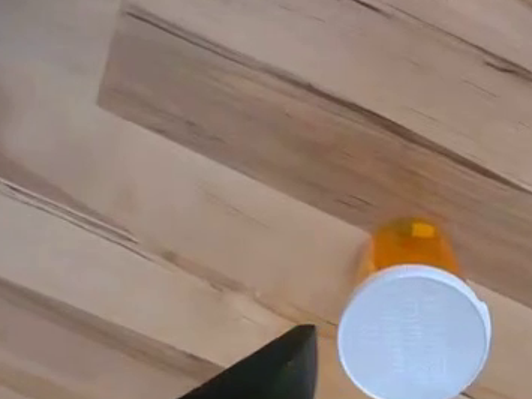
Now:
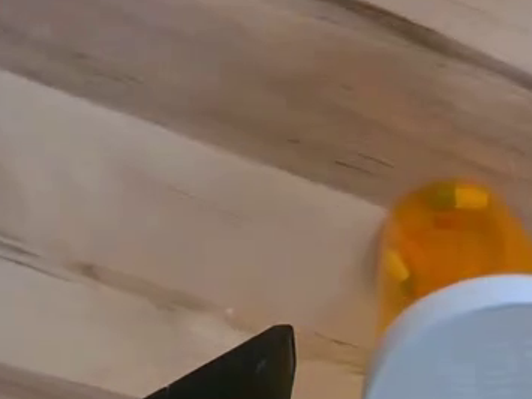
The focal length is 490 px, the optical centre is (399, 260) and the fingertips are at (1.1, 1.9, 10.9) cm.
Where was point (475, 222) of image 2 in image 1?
[424, 246]
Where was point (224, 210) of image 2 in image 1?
[263, 224]
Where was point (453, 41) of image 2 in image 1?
[418, 135]
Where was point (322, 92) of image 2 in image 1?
[335, 157]
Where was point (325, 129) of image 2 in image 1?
[334, 180]
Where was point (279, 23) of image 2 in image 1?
[310, 114]
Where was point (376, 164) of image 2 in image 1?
[365, 204]
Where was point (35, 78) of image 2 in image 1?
[161, 134]
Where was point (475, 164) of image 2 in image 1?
[428, 209]
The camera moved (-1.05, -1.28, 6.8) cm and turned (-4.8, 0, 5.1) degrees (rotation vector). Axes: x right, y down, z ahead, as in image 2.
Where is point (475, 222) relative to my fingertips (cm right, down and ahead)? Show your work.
Same point in image 1: (424, 246)
Lens distortion: small
Without the rotation = (424, 246) rotated by (4.8, 0, -5.1) degrees = (421, 203)
Parallax in x = 421 - 475 = -54 px
Pixels from centre = 421 - 399 = 22 px
Depth = (focal length * move right - pixels from centre * move ahead) / parallax = (490 * (-1.05) - 22 * 6.8) / (-54) = (-514.5 - 149.6) / (-54) = -664.1 / (-54) = 12.3 cm
Right of the camera = (x - centre x) * depth / focal length = (475 - 399) * 12.3 / 490 = 1.9 cm
Down from the camera = (y - centre y) * depth / focal length = (222 - 260) * 12.3 / 490 = -1.0 cm
Offset = (right, down, depth) - fingertips = (1.9, -1.0, 12.3) - (1.1, 1.9, 10.9) = (0.8, -2.9, 1.4) cm
Would closing now pinch that exact spot? no
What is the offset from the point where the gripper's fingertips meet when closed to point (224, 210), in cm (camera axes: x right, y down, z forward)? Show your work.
Same point in image 1: (263, 224)
Lens distortion: small
Without the rotation = (263, 224) rotated by (4.8, 0, -5.1) degrees = (257, 195)
Parallax in x = 257 - 224 = 33 px
Pixels from centre = 257 - 399 = -142 px
Depth = (focal length * move right - pixels from centre * move ahead) / parallax = (490 * (-1.05) - (-142) * 6.8) / 33 = (-514.5 - (-965.6)) / 33 = 451.1 / 33 = 13.7 cm
Right of the camera = (x - centre x) * depth / focal length = (224 - 399) * 13.7 / 490 = -4.9 cm
Down from the camera = (y - centre y) * depth / focal length = (210 - 260) * 13.7 / 490 = -1.4 cm
Offset = (right, down, depth) - fingertips = (-4.9, -1.4, 13.7) - (1.1, 1.9, 10.9) = (-6.0, -3.3, 2.8) cm
Would closing now pinch that exact spot? no
